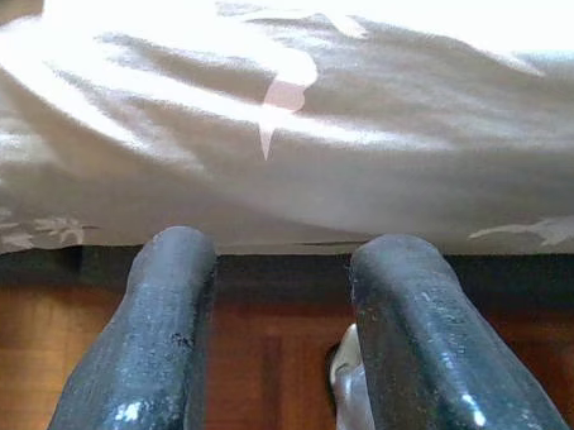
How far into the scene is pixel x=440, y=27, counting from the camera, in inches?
10 inches.
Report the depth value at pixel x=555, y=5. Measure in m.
0.26 meters.
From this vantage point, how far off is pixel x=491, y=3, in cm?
26 centimeters.
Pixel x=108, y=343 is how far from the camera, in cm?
6 centimeters.
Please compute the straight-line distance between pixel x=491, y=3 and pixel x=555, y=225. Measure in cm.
17 centimeters.
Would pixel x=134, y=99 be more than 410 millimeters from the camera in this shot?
No.
